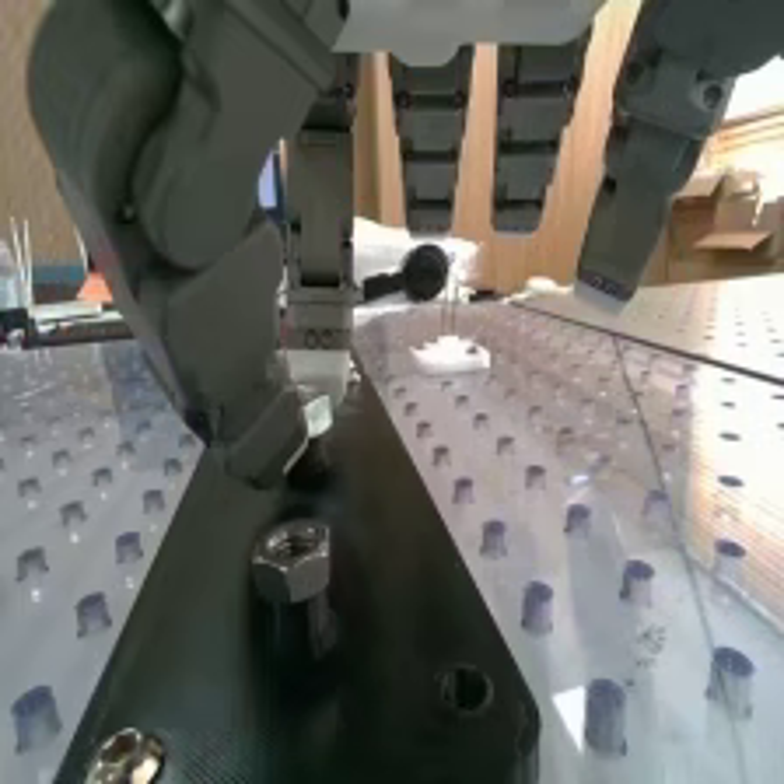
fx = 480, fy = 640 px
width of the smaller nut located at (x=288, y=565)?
0.5 inches.
